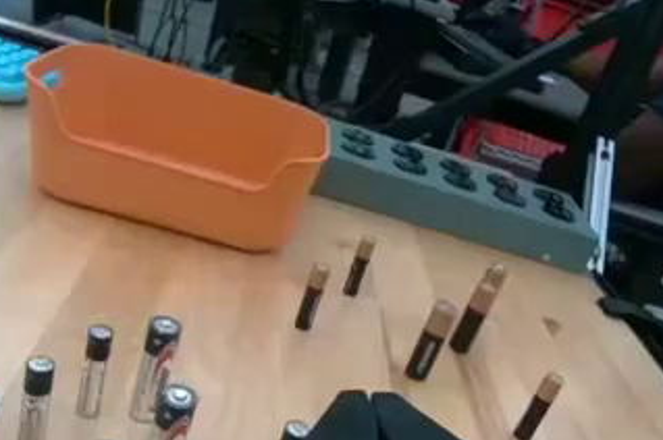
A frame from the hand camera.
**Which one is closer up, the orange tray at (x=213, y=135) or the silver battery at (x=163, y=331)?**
silver battery

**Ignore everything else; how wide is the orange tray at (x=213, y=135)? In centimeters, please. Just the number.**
18.6

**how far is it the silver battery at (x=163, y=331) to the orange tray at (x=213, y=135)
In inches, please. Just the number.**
12.0

